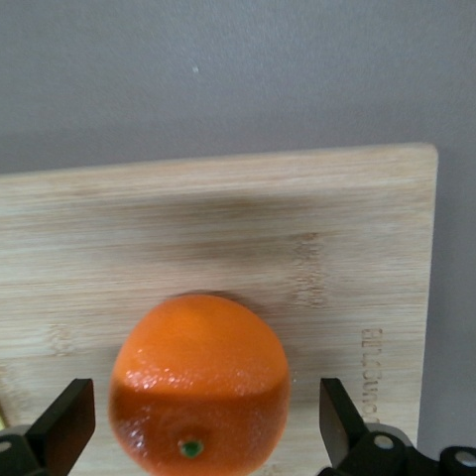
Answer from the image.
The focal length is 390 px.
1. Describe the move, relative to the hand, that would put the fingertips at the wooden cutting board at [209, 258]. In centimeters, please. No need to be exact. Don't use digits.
Zero centimetres to the right, then five centimetres up, then one centimetre forward
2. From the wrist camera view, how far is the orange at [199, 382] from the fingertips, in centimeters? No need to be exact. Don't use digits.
Three centimetres
